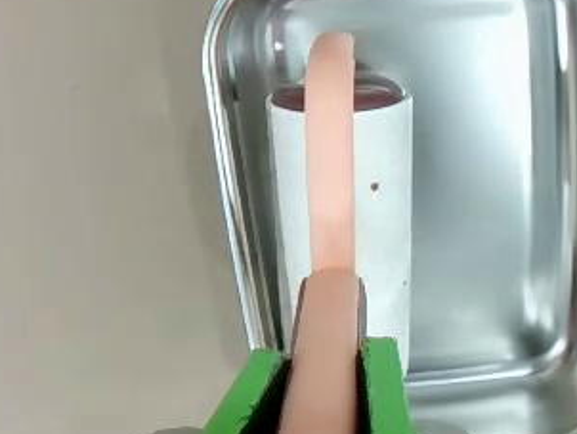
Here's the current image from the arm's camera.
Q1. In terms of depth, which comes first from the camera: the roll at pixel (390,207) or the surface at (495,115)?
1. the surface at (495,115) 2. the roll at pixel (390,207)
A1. 2

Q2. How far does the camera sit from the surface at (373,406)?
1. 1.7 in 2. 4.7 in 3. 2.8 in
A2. 2

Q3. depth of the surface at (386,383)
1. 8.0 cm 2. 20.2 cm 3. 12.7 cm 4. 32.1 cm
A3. 3

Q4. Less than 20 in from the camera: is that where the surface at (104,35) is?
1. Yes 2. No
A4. 1

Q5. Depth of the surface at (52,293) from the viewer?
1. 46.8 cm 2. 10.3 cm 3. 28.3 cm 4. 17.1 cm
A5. 3

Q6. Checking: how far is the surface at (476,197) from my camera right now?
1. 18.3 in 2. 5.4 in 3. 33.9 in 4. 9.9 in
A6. 4

